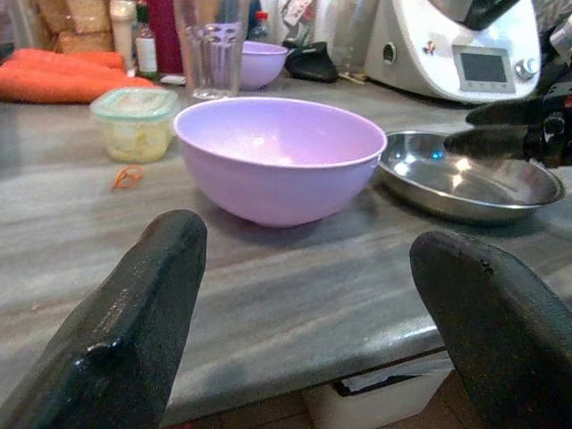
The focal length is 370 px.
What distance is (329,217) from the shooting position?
0.269 m

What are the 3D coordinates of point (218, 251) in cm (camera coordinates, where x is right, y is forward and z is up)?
(-4.4, 22.4, -2.4)

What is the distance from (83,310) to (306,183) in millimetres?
146

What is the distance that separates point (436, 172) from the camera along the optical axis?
33.3 cm

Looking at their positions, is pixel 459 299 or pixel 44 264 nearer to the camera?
pixel 459 299

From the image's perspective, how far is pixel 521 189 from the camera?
0.305 meters

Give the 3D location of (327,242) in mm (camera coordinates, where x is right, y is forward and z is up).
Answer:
(26, 242, -20)

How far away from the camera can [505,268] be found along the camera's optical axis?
7.0cm

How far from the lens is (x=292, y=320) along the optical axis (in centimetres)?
18.3

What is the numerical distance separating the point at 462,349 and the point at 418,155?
0.939 ft

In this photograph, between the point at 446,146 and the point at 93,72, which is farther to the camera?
the point at 93,72

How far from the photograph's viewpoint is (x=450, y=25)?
0.605 meters

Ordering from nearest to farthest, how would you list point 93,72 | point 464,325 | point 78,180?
point 464,325
point 78,180
point 93,72

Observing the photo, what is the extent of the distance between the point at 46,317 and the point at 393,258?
0.638 feet

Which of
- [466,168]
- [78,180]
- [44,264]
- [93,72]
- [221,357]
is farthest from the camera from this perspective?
[93,72]

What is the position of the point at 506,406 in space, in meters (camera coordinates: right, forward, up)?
(0.041, 0.067, -0.036)

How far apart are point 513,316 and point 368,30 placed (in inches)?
32.14

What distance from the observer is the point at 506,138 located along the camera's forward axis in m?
0.289

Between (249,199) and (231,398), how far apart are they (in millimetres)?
105

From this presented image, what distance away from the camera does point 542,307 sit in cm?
6.2

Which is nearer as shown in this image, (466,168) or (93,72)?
(466,168)

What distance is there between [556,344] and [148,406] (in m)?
0.070

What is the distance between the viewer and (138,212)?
10.06 inches
